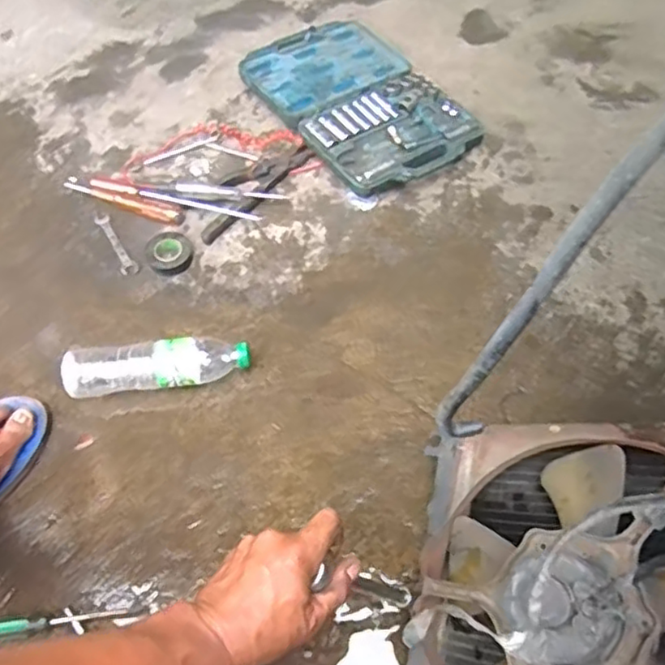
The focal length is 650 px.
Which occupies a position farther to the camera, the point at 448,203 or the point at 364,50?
the point at 364,50

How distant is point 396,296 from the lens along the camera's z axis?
0.862 meters

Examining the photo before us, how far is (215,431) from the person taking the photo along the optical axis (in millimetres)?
778

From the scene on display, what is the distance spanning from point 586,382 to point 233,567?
0.512 meters

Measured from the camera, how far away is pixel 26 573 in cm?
70.2

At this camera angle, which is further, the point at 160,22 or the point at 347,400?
the point at 160,22

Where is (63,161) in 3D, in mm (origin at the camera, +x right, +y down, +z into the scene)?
(-418, -265, 1010)

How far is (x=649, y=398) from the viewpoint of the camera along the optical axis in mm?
779

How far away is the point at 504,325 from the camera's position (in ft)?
1.231

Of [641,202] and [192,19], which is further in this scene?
[192,19]

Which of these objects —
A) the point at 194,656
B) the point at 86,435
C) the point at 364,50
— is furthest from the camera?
the point at 364,50

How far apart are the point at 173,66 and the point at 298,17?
0.804 feet

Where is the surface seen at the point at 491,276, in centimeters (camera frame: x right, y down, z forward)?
(21.4, -7.5, 87.6)

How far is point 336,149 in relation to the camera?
3.136ft

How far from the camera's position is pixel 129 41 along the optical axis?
1.152 metres

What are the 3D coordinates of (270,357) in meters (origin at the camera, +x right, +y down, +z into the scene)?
(-0.079, 0.032, 0.828)

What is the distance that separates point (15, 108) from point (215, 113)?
33.3 centimetres

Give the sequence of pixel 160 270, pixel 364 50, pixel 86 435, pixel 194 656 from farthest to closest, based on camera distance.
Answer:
pixel 364 50, pixel 160 270, pixel 86 435, pixel 194 656

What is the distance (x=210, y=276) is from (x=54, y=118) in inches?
16.70

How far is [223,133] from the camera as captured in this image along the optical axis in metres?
1.026

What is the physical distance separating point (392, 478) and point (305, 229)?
382 mm

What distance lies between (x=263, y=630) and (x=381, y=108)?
0.787 m

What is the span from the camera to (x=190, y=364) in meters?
0.786
